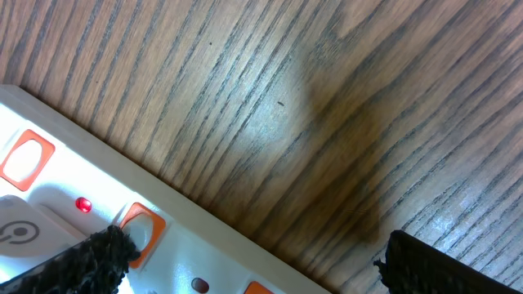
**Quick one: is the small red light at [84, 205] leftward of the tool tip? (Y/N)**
Y

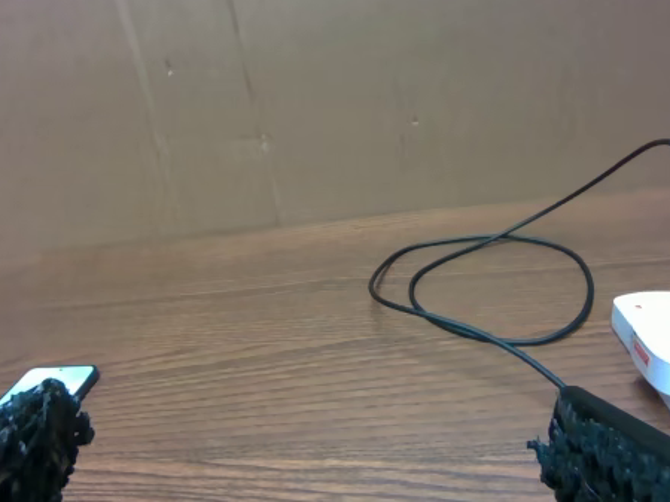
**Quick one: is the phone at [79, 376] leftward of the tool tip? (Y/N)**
Y

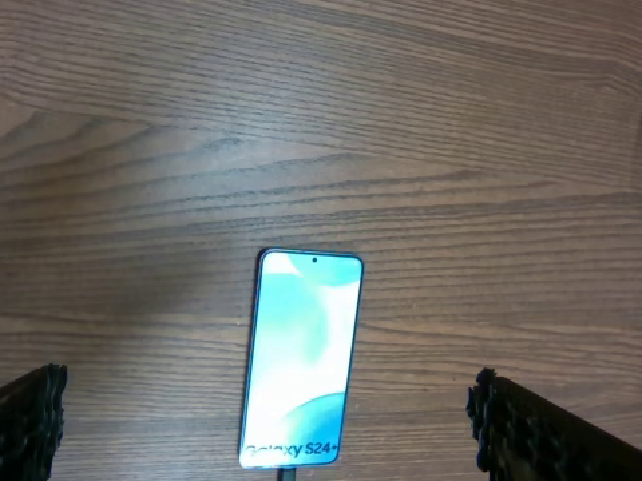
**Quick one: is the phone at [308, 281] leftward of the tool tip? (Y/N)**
N

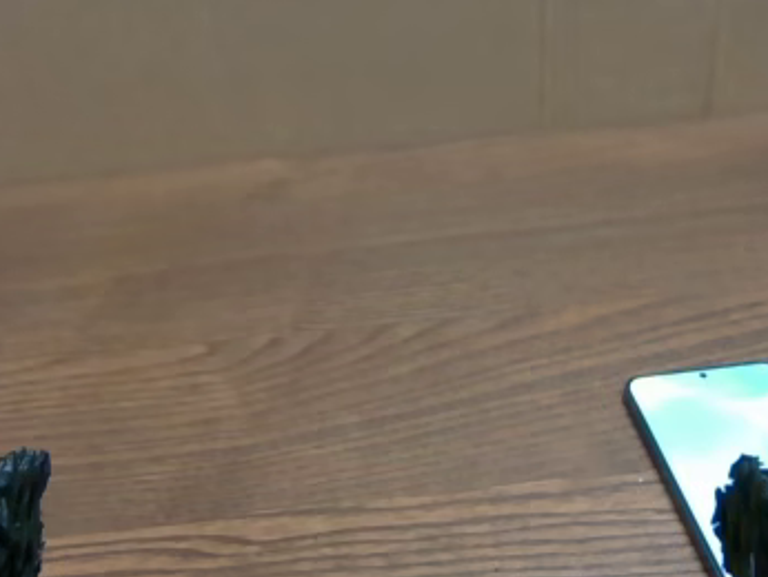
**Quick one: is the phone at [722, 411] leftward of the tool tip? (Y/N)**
N

